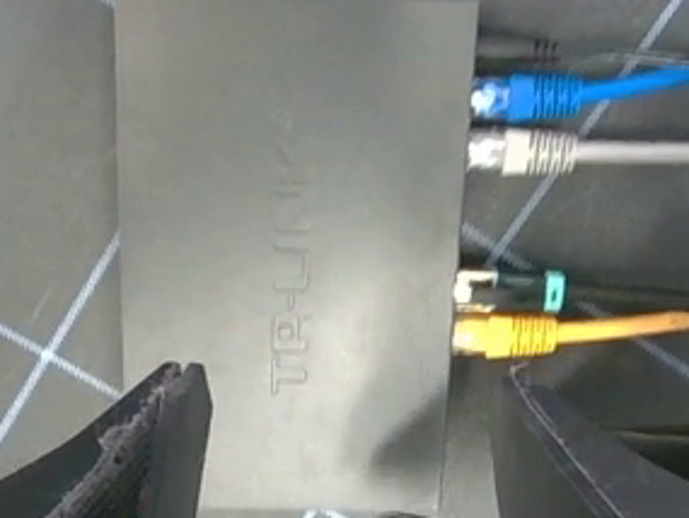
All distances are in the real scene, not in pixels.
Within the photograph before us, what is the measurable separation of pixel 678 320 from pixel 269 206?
138 mm

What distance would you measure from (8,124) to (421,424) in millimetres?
156

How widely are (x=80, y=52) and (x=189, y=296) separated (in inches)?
3.15

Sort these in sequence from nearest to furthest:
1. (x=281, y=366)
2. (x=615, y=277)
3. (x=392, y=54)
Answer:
1. (x=392, y=54)
2. (x=281, y=366)
3. (x=615, y=277)

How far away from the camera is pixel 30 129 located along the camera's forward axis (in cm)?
29.1

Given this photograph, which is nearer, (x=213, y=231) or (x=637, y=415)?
(x=213, y=231)

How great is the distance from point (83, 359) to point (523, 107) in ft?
0.53

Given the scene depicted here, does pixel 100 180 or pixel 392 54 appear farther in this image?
pixel 100 180

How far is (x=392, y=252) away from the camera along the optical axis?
0.913ft

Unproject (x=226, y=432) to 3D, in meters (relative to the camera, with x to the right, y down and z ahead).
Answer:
(-0.036, 0.053, 0.292)

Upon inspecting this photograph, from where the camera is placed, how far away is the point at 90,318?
0.31 m

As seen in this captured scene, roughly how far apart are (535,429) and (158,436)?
0.154ft

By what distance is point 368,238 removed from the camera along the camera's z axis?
0.28m

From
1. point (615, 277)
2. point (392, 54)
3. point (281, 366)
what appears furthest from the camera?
point (615, 277)

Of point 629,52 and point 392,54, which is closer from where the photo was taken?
point 392,54

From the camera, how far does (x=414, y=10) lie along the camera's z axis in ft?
0.85

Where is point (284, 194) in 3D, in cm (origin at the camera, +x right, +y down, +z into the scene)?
(-1.7, -1.8, 27.3)

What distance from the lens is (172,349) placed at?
0.934 ft

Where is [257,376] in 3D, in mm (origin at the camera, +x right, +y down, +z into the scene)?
(-26, 35, 287)

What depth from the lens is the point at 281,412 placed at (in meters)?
0.29

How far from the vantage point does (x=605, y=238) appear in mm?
305

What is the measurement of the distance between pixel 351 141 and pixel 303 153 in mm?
14

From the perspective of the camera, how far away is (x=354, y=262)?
0.28 metres
